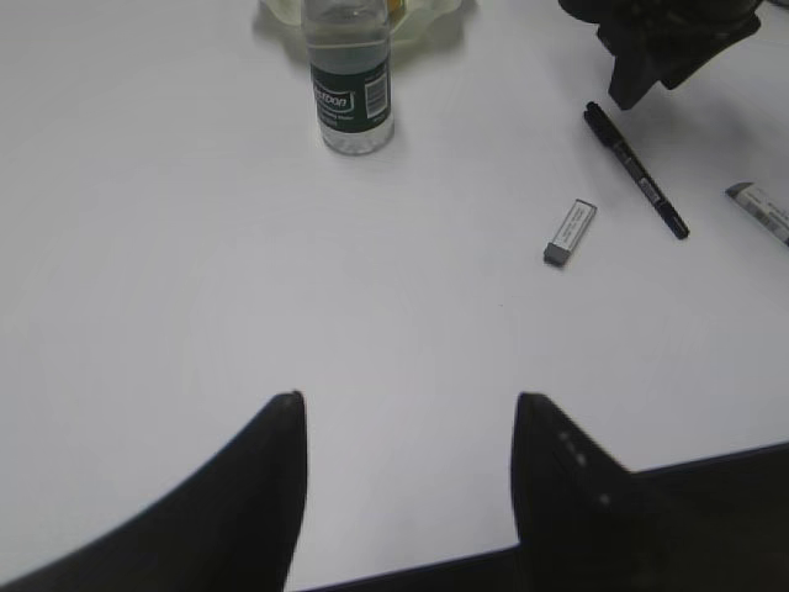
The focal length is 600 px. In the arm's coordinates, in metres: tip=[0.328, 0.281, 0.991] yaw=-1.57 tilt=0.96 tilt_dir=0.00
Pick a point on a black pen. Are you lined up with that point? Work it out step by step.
Black pen: at (604, 128)
Spot straight below the gripper: (401, 588)
Offset right in the image ≈ 0.159 m
Offset up in the image ≈ 0.322 m
Image right, in the arm's axes = (cos(yaw), sin(yaw)) = (cos(-1.57), sin(-1.57)) = (0.001, -1.000)
Image up, in the arm's axes = (-sin(yaw), cos(yaw)) = (1.000, 0.001)
Move = offset right × image right + offset up × image up = 0.159 × (0.001, -1.000) + 0.322 × (1.000, 0.001) = (0.322, -0.159) m
Goal = tip + move = (0.328, 0.281) + (0.322, -0.159) = (0.650, 0.122) m
Distance to move = √(0.322² + (-0.159)²) = 0.359 m
Lined up (within 0.02 m)? 0.359 ≥ 0.02, so no
